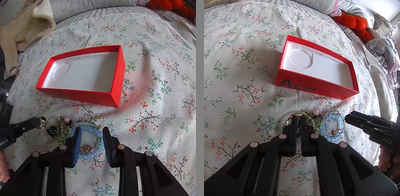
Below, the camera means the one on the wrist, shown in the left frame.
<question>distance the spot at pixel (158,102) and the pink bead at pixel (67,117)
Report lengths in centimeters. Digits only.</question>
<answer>17.2</answer>
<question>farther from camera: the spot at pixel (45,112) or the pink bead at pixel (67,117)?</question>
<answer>spot at pixel (45,112)</answer>
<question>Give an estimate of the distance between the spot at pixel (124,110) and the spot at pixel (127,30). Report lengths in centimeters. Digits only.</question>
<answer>29.2</answer>
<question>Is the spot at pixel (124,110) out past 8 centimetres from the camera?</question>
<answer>yes</answer>
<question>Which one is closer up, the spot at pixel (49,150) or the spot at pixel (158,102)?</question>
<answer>spot at pixel (158,102)</answer>
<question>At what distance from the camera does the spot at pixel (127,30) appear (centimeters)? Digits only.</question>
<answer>25.5</answer>
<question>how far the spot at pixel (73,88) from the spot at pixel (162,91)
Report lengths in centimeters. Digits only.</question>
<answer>16.4</answer>
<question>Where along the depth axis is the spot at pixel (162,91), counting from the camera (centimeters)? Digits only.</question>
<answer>14.1</answer>
